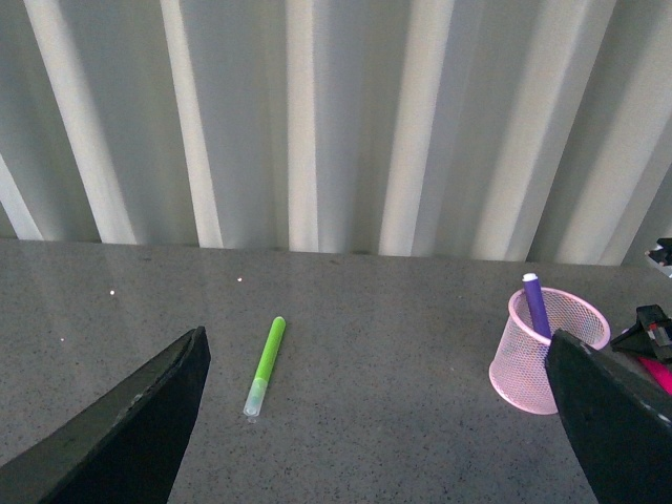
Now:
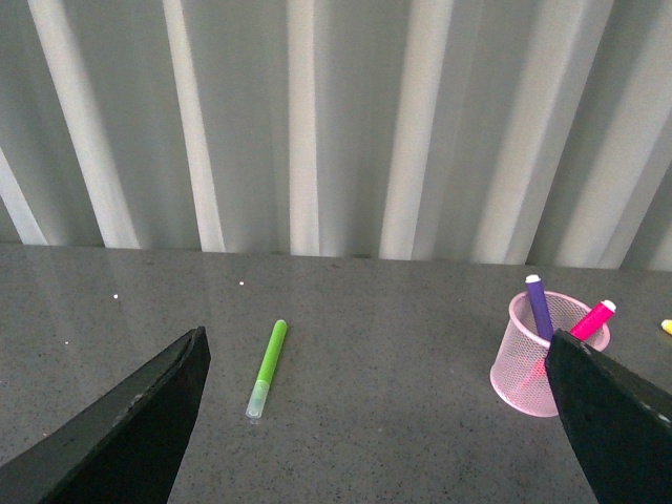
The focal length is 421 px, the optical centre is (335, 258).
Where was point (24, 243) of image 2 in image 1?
[20, 238]
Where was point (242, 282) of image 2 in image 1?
[240, 279]
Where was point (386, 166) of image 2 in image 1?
[386, 162]
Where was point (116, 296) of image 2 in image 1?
[112, 292]
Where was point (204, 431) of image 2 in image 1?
[201, 429]
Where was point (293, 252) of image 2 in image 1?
[292, 248]
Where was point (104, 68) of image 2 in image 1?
[100, 61]
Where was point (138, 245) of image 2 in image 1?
[135, 240]
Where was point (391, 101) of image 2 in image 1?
[391, 96]
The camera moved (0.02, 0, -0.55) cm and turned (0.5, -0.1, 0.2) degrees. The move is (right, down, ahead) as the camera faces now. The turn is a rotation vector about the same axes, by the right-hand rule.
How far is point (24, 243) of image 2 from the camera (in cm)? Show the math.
Match in image 1: (20, 238)
Lens distortion: small
Corrected for the turn = (20, 238) rotated by (-0.5, 0.1, -0.2) degrees = (21, 243)
Disparity in x = 21 - 24 = -3 px, too small to triangulate
Estimated depth: about 66.6 cm
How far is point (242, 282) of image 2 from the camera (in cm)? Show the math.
Match in image 1: (240, 279)
Lens distortion: small
Corrected for the turn = (240, 279) rotated by (-0.5, 0.1, -0.2) degrees = (241, 283)
Disparity in x = 241 - 242 = -1 px, too small to triangulate
Estimated depth: about 60.3 cm
